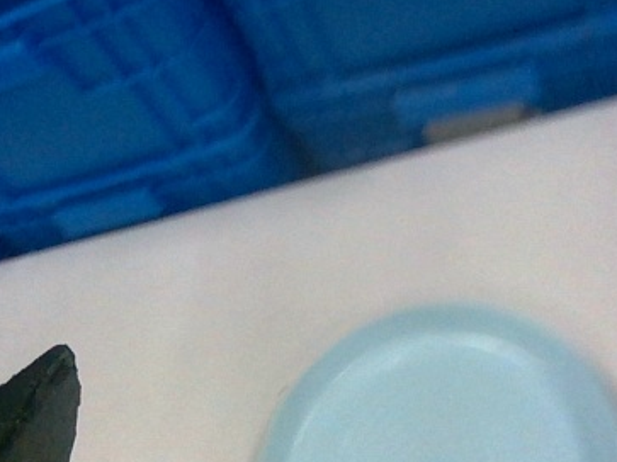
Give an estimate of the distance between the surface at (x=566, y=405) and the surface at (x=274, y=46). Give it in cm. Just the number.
31.8
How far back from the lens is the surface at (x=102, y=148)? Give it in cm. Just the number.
55.5
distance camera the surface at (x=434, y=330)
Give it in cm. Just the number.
40.7
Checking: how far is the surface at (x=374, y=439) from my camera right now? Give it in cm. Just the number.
37.7
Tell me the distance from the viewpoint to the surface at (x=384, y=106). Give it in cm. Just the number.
52.9
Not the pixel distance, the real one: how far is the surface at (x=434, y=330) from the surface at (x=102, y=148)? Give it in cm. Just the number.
31.1
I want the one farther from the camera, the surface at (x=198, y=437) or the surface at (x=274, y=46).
surface at (x=274, y=46)
